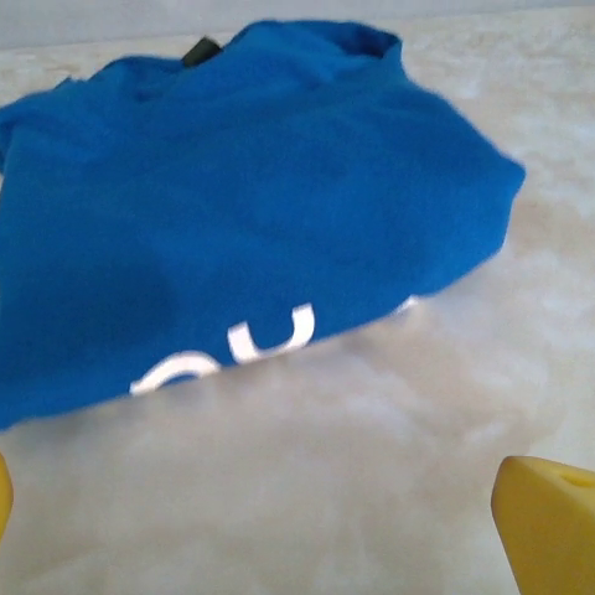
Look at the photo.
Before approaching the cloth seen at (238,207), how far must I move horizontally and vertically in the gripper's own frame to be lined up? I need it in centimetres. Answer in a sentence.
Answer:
It's 0.4 centimetres to the left and 3.0 centimetres up.
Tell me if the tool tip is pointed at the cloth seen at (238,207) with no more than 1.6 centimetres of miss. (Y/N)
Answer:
N
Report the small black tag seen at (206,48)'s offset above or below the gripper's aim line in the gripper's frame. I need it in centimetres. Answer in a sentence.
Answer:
It's 7.8 centimetres up.
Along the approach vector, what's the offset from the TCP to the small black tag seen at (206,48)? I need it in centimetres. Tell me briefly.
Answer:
The small black tag seen at (206,48): 16.8 centimetres.
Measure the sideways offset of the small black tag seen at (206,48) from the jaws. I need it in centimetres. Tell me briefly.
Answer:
Around 1.9 centimetres to the left.
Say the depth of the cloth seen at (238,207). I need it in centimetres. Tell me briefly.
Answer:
About 15.7 centimetres.
